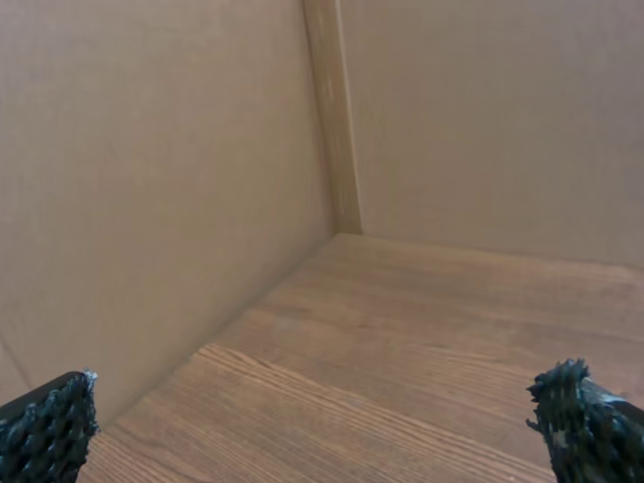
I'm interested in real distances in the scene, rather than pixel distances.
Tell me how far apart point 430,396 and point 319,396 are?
0.13m

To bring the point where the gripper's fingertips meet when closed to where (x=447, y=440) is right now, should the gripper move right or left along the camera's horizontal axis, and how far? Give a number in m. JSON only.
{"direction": "right", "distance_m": 0.130}

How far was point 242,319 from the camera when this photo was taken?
69.7 centimetres

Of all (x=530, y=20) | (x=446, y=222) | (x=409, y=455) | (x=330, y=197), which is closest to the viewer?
(x=409, y=455)

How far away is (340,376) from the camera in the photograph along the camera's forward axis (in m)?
0.54

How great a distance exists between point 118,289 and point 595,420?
56.2cm

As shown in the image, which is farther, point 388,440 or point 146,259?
point 146,259

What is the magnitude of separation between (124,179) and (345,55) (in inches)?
17.09

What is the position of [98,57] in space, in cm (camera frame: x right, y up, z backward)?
(-25.8, 21.3, -48.9)

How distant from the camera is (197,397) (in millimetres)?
554

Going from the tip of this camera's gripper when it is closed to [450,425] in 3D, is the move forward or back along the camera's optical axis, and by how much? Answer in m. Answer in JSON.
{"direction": "forward", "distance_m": 0.358}

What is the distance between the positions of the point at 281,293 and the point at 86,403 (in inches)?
26.02

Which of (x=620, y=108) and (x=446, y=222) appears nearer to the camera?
(x=620, y=108)

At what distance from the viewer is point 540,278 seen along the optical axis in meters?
0.65

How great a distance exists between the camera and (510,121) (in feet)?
2.12

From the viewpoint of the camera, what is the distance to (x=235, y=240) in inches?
28.08

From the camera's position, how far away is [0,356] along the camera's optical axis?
43.7 centimetres

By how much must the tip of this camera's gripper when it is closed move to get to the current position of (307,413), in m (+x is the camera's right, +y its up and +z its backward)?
(-0.012, -0.164, -0.405)

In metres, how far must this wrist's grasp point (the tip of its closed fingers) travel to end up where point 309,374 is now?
0.48

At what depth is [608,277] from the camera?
2.052 ft

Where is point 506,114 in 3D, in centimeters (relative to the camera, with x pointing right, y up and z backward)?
(26.9, 18.5, -64.7)

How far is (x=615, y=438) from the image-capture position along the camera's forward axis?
0.241 ft

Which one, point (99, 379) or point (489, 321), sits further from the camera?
point (489, 321)

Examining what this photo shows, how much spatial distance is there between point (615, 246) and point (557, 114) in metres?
0.21

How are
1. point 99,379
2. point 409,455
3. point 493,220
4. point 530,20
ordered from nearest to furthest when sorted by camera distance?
point 409,455, point 99,379, point 530,20, point 493,220

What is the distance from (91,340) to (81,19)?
372 mm

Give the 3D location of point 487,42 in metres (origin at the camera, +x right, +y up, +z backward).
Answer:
(0.232, 0.280, -0.620)
